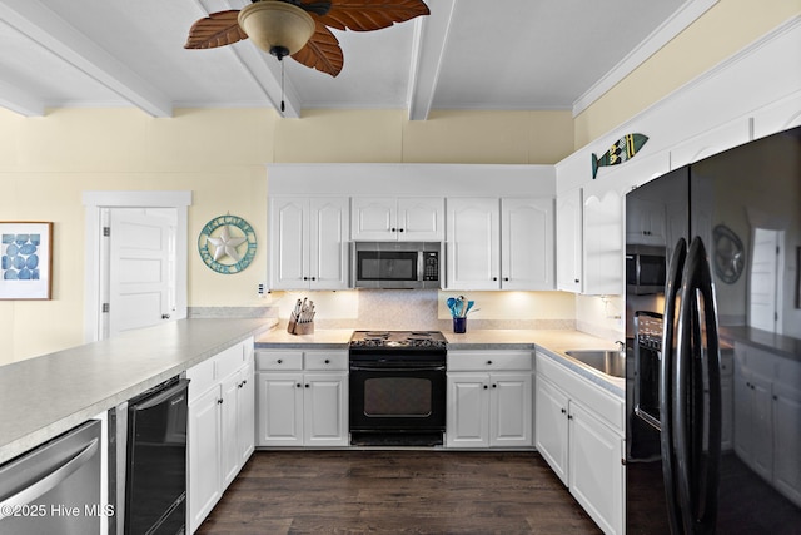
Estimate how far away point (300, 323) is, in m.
3.62
